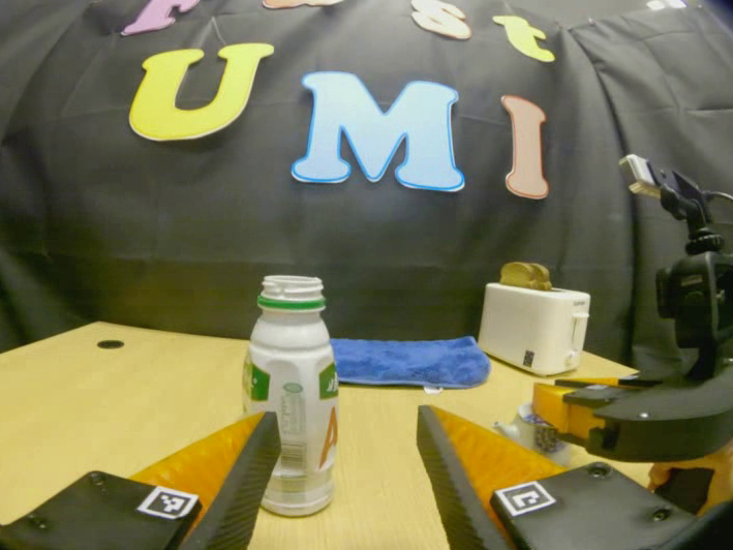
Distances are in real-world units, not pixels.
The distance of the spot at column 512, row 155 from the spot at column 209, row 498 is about 84.3 cm.
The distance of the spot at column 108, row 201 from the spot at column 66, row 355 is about 41.4 cm.
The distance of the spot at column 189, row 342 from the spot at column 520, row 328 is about 64.3 cm.
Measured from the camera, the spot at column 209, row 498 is 6.9 cm away.
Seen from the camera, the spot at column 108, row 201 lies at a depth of 57.7 cm.
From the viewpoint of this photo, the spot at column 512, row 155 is 69.4 cm away.
